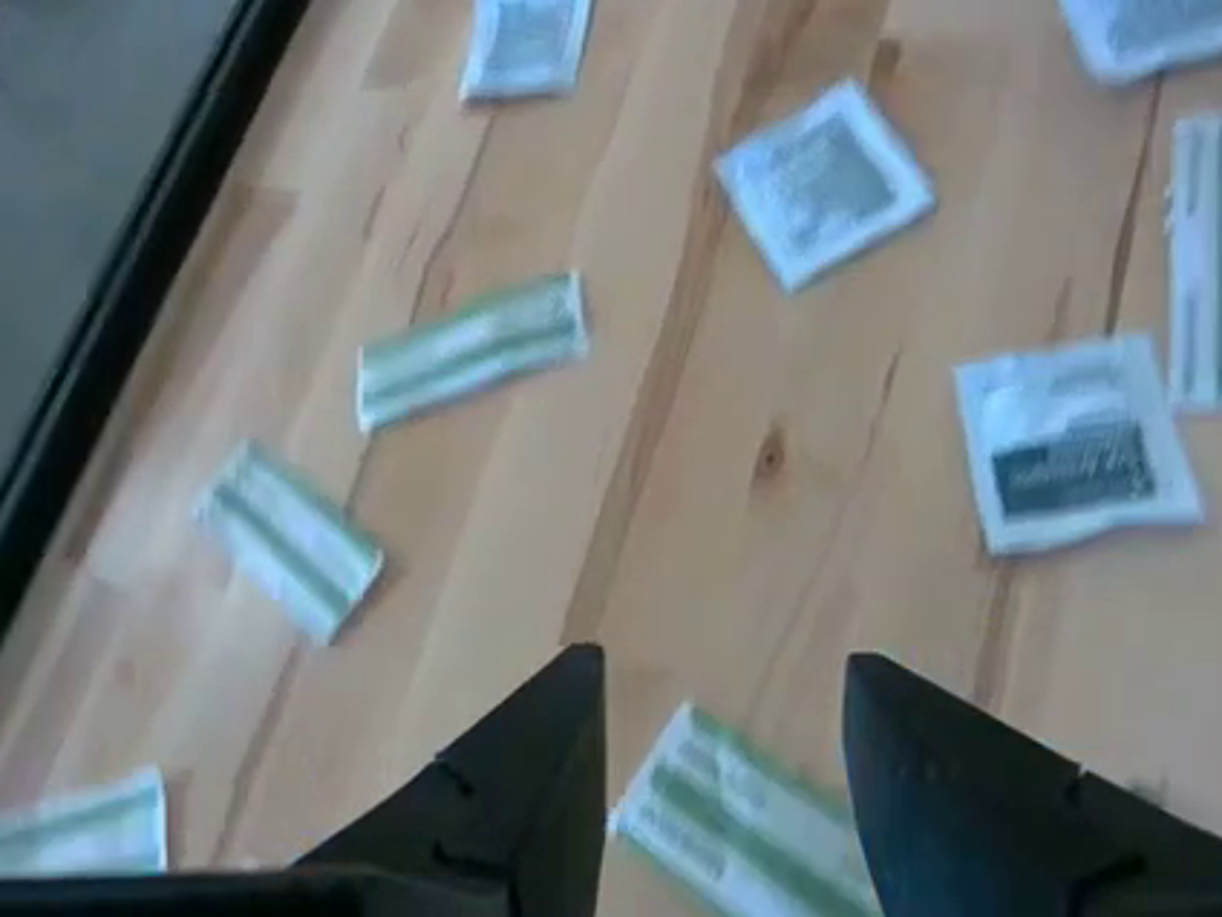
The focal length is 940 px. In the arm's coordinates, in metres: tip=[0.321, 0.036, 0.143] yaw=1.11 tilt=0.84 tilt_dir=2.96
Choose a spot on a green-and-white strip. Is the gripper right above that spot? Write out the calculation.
Green-and-white strip: at (745, 846)
Where the gripper would land: (858, 836)
Gap right in the image ≈ -0.028 m
Gap up in the image ≈ -0.002 m
Image right, in the arm's axes = (cos(yaw), sin(yaw)) = (cos(1.11), sin(1.11)) = (0.445, 0.896)
Image up, in the arm's axes = (-sin(yaw), cos(yaw)) = (-0.896, 0.445)
Move = gap right × image right + gap up × image up = -0.028 × (0.445, 0.896) + (-0.002) × (-0.896, 0.445) = (-0.011, -0.026) m
Target = tip + move = (0.321, 0.036) + (-0.011, -0.026) = (0.310, 0.010) m
Distance to move = √((-0.011)² + (-0.026)²) = 0.028 m
Lined up (within 0.02 m)? 0.028 ≥ 0.02, so no
